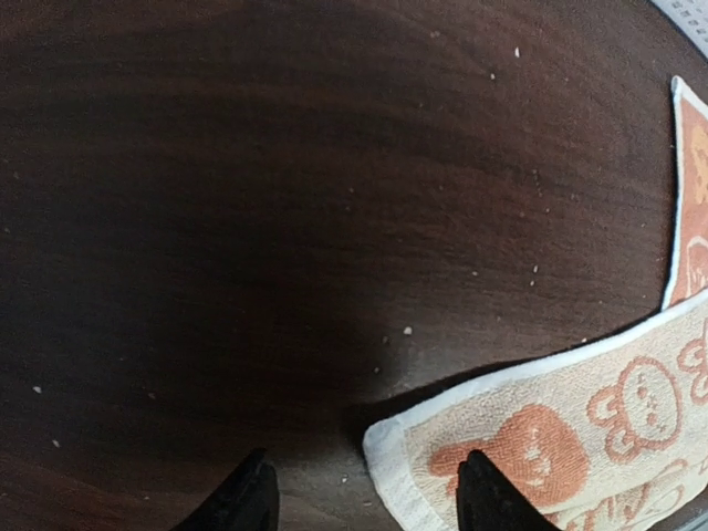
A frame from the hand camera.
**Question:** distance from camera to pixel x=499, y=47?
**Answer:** Approx. 13.0 centimeters

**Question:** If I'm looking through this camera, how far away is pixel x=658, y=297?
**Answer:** Approx. 15.8 centimeters

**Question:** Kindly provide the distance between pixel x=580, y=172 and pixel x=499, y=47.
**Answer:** Approx. 6.4 centimeters

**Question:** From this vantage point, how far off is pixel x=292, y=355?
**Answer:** Approx. 11.8 centimeters

